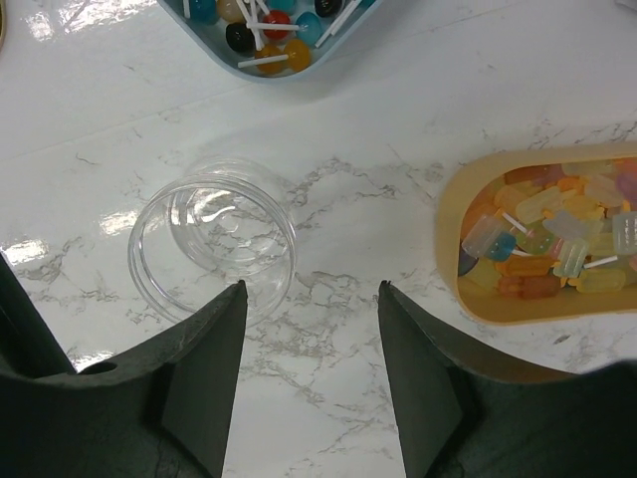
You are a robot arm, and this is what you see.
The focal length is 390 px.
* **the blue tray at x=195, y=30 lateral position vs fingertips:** Left by 5.4 cm
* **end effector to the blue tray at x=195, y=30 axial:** 11.0 cm
